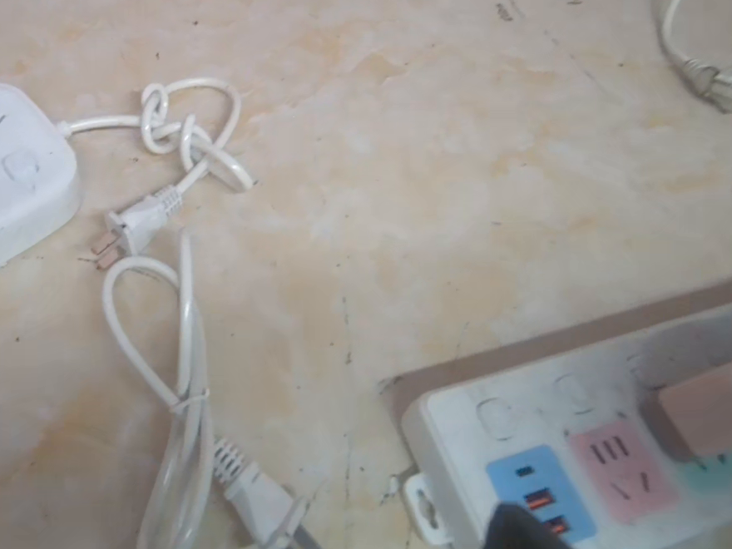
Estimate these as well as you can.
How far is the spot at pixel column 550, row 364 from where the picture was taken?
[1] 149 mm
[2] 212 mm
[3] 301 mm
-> 3
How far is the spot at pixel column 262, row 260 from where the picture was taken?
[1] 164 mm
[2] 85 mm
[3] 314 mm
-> 3
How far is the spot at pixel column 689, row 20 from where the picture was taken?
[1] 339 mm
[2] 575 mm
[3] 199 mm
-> 2
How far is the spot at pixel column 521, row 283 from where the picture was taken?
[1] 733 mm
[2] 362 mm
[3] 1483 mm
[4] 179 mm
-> 2
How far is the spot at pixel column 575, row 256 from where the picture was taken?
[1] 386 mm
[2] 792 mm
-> 1
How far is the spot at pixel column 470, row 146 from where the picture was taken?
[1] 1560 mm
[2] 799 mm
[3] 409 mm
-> 3
